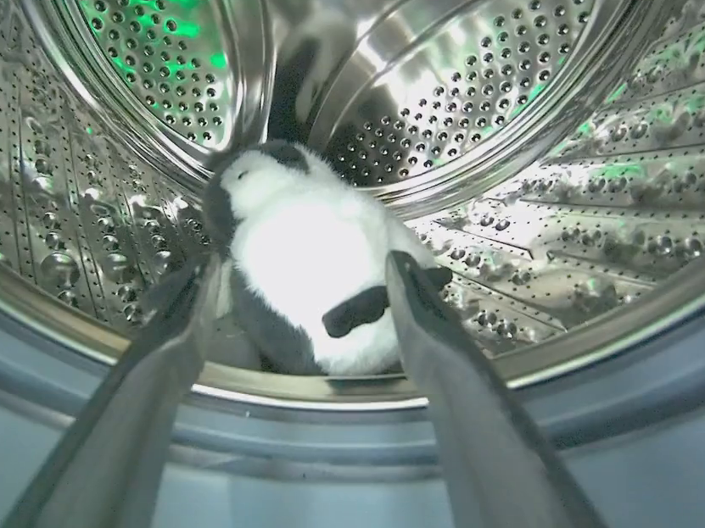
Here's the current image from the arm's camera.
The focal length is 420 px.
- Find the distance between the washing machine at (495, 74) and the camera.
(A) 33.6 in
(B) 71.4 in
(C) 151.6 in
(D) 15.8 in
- (D)
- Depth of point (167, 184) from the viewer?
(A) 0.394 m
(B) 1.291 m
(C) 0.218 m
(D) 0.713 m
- (A)
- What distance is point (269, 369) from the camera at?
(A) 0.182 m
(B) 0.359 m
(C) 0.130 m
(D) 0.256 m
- (D)
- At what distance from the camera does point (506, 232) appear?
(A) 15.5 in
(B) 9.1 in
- (A)
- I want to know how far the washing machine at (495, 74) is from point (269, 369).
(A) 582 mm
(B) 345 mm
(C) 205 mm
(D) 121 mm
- (B)
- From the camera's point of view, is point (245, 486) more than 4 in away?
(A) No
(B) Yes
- (B)
